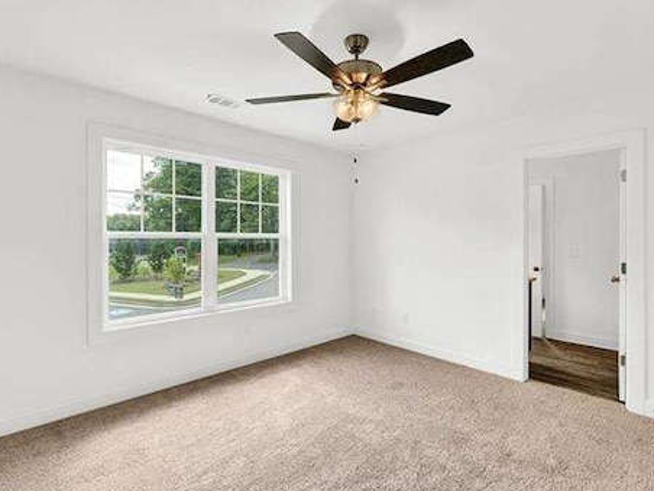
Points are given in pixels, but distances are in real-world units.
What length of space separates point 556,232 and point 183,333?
4.60 metres

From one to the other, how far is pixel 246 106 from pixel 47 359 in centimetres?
249

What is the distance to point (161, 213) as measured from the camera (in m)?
3.42

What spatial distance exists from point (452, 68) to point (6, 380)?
12.1 ft

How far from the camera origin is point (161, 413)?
289cm

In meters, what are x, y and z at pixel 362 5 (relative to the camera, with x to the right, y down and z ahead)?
(0.18, -1.18, 1.80)

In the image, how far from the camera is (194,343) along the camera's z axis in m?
3.56

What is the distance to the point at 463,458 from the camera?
2251mm

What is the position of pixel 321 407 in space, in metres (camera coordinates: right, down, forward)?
(-0.03, 1.28, 2.97)

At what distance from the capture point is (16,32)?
214cm

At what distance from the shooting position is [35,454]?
236 cm

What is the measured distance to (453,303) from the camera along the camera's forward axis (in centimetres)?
399

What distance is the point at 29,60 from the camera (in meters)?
2.47

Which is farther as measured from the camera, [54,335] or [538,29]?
[54,335]

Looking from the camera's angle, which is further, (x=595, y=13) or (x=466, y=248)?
(x=466, y=248)

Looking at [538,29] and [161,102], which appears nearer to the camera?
[538,29]

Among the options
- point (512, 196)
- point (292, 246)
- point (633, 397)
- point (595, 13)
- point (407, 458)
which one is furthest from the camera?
point (292, 246)

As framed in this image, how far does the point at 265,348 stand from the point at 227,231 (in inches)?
53.3

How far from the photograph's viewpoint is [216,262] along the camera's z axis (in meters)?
3.79

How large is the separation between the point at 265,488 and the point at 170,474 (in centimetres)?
58

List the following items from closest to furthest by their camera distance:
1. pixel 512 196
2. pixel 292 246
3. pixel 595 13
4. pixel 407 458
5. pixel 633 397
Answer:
pixel 595 13 < pixel 407 458 < pixel 633 397 < pixel 512 196 < pixel 292 246

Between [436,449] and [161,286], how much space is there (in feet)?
8.69

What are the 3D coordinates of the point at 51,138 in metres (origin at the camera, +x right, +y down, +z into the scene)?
(-2.01, -0.78, 2.75)
